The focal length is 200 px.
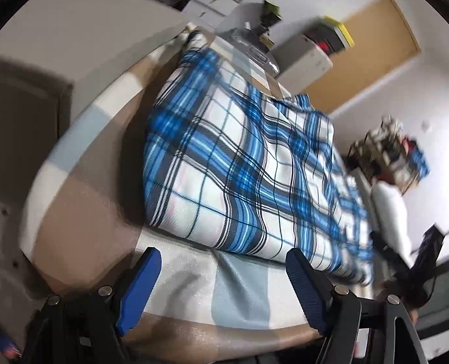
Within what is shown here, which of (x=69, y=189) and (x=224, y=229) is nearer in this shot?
(x=69, y=189)

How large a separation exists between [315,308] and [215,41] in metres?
0.415

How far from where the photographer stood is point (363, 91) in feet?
4.933

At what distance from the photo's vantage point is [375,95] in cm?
144.1

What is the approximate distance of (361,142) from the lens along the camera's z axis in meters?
1.236

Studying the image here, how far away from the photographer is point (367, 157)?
3.841 ft

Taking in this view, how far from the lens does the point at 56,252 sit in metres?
0.066

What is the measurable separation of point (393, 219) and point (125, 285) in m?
0.565

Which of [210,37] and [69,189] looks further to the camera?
[210,37]

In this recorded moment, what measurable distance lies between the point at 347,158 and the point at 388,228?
1.172 metres

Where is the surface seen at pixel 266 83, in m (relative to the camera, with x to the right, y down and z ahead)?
(0.087, -0.206, 0.368)

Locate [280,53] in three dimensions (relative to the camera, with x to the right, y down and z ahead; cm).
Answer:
(44.9, -105.5, 131.4)

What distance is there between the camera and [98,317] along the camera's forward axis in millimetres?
45

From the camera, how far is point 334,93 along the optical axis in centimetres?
159.9

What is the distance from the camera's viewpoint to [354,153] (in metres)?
1.259

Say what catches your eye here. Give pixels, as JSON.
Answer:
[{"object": "bed", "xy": [94, 205]}]

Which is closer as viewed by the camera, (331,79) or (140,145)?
(140,145)

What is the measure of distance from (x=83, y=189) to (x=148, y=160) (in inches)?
1.62
